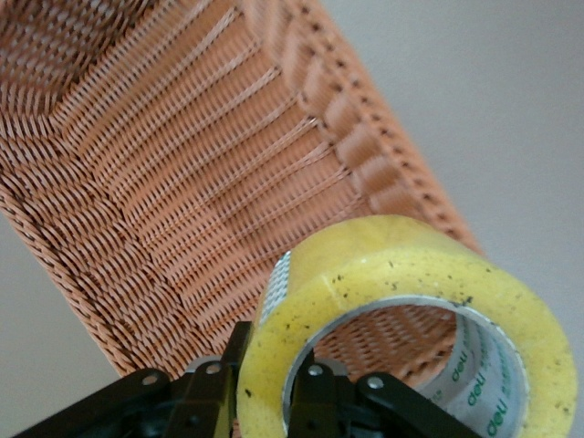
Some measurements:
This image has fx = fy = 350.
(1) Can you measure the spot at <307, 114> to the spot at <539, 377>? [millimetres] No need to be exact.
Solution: about 198 mm
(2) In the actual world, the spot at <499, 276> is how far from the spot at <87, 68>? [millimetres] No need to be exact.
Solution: about 311 mm
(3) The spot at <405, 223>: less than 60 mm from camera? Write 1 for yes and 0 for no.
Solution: 0
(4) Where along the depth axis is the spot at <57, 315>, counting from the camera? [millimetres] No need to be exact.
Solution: about 322 mm
